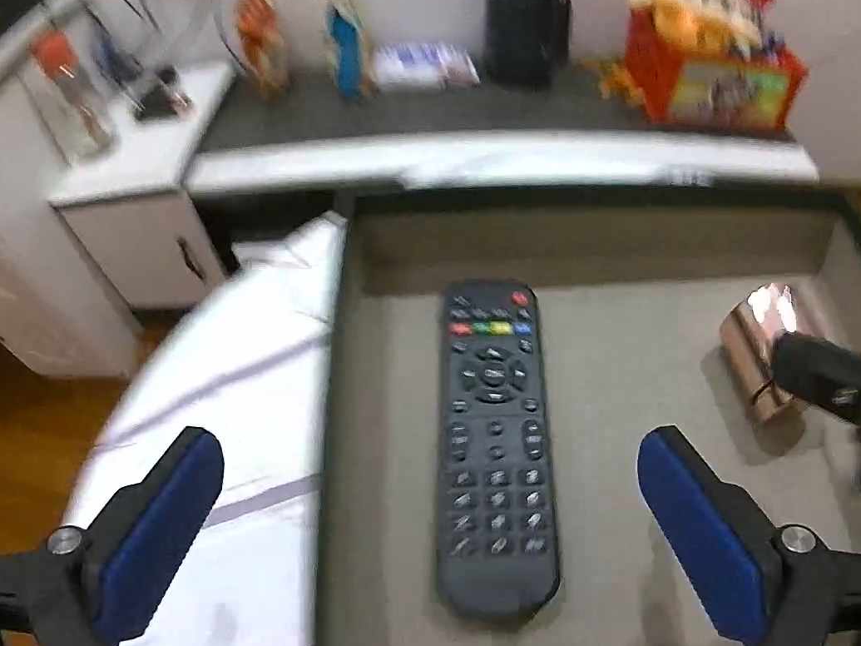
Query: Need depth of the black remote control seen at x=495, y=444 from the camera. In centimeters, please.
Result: roughly 19.4 centimeters
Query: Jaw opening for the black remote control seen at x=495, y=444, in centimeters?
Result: roughly 4.4 centimeters
